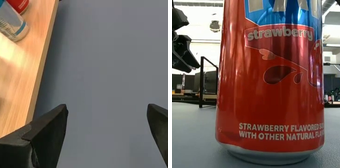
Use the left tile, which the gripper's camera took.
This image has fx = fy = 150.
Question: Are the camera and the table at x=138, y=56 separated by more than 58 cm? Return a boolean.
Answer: False

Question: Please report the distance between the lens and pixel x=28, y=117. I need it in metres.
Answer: ~0.224 m

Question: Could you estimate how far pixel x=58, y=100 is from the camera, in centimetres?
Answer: ~26.6 cm

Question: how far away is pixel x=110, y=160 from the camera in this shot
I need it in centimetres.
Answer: ~18.5 cm

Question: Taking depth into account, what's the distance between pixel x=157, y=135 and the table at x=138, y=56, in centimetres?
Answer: ~17.7 cm

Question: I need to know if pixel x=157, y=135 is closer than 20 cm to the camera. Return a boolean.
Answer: True

